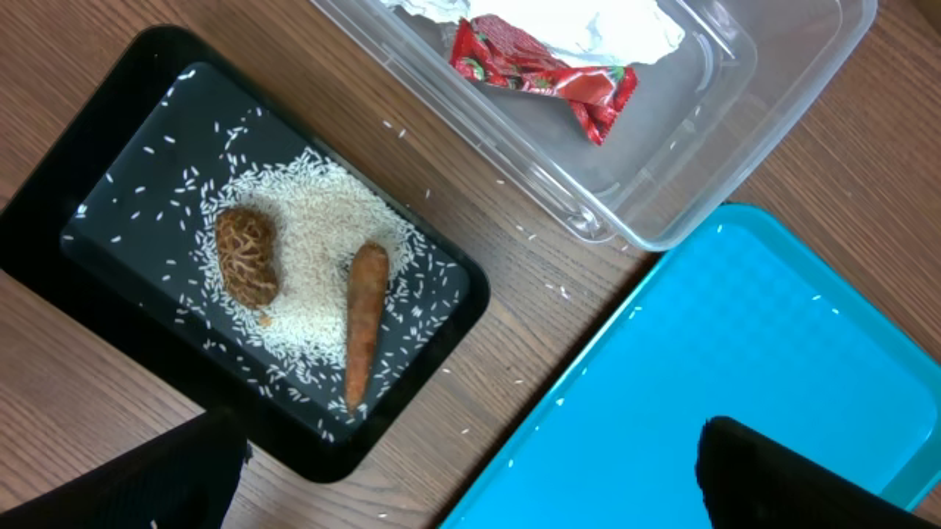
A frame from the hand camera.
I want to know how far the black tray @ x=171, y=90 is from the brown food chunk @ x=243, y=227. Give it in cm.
10.7 cm
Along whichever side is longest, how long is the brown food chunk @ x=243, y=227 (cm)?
6.7 cm
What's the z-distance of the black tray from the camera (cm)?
31.7 cm
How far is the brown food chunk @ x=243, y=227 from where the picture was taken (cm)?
30.8 cm
